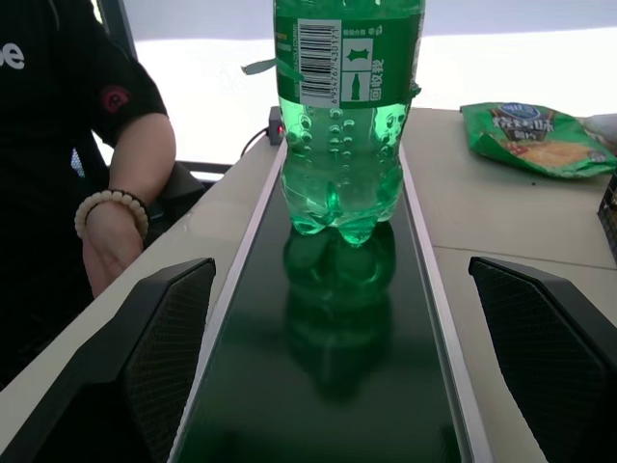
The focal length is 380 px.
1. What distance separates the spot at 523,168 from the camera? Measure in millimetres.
409 millimetres
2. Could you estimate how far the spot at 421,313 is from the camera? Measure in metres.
0.156 metres
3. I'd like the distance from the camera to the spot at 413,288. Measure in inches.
6.7 inches
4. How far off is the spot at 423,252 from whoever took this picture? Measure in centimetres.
19.1 centimetres
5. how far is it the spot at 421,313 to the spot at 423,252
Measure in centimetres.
4.3 centimetres
